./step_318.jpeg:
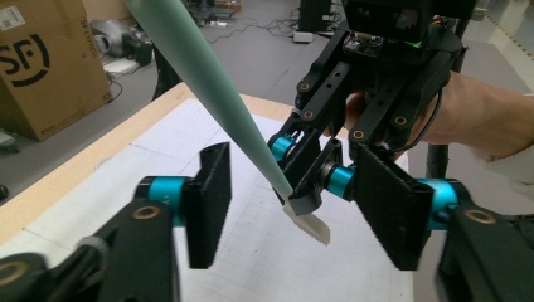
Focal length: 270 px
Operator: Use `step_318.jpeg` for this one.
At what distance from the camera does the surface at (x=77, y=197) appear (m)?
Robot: 0.41 meters
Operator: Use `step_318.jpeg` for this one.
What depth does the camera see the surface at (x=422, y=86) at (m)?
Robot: 0.14 meters
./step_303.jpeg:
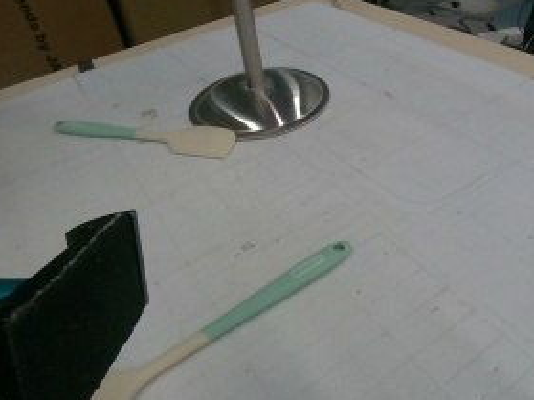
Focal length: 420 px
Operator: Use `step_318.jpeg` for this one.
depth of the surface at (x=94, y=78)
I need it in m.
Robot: 1.61 meters
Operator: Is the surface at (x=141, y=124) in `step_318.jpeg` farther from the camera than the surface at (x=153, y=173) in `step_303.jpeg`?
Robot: yes
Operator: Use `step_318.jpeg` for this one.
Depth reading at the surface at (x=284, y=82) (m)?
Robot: 2.08 meters
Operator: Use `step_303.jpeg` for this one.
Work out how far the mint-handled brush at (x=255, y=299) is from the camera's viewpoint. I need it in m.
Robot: 0.25 meters
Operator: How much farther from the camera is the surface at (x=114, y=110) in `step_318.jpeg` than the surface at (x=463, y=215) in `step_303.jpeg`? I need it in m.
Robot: 1.43 meters
